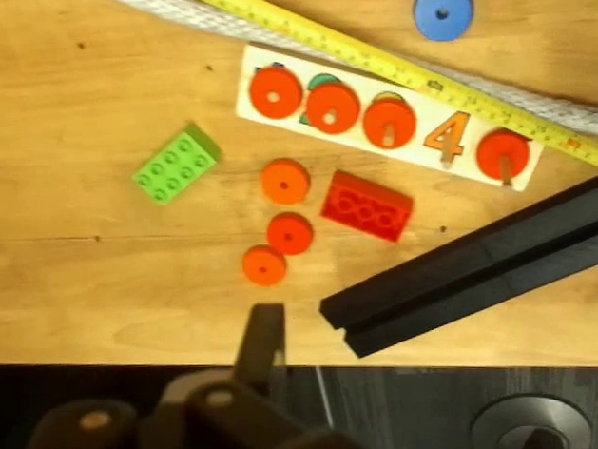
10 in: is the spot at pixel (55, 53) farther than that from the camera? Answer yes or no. yes
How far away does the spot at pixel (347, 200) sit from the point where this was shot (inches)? It's 20.6 in away.
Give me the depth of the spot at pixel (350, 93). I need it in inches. Roughly 18.8 in from the viewpoint.
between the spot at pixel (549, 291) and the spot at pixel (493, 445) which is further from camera The spot at pixel (493, 445) is further.
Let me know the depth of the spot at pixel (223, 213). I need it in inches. Looks like 22.7 in.
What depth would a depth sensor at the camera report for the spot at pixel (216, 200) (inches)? About 22.4 in from the camera.
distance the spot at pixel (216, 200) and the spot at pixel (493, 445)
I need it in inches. Best guess: 62.9 in.
